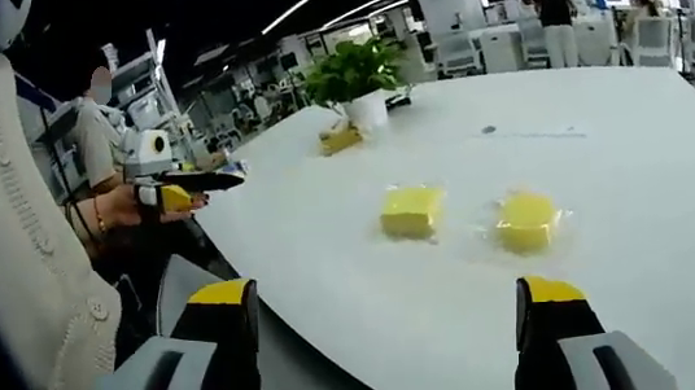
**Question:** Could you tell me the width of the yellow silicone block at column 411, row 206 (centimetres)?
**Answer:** 9.2 centimetres

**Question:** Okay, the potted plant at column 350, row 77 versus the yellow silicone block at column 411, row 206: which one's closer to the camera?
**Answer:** The yellow silicone block

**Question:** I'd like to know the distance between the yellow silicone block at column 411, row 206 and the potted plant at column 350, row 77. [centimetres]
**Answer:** 50.4 centimetres

